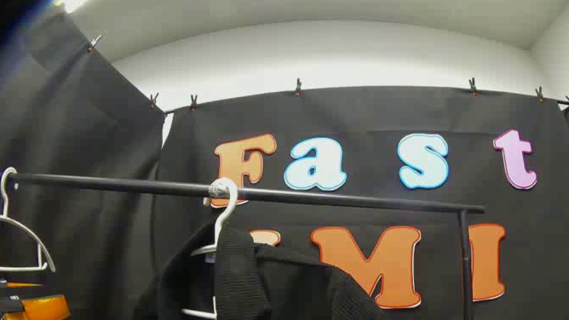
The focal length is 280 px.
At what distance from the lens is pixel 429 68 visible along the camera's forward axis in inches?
84.19

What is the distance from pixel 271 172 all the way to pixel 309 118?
33.9cm

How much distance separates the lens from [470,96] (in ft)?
3.564

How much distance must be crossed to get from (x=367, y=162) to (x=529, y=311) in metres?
0.929

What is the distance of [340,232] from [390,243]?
0.594ft

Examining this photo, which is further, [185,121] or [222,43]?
[222,43]

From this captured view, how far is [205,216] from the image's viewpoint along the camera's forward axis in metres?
1.157

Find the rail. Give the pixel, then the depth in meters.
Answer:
(243, 193), 0.388 meters

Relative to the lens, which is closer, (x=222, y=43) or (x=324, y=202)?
(x=324, y=202)

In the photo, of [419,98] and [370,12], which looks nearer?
[419,98]

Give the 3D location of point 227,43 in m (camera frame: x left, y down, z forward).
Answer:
(0.718, -1.479, 2.771)

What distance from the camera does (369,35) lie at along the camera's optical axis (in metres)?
2.506

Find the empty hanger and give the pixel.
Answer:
(10,234)

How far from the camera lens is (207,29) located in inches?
115.49

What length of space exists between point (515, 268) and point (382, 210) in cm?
56.8

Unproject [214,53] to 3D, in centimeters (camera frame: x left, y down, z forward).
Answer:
(84.0, -133.3, 272.3)

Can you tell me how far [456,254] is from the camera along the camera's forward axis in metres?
0.723

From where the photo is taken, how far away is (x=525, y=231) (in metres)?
0.669

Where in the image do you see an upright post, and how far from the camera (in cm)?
[466, 268], 37.8 cm

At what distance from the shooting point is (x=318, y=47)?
241.2 cm
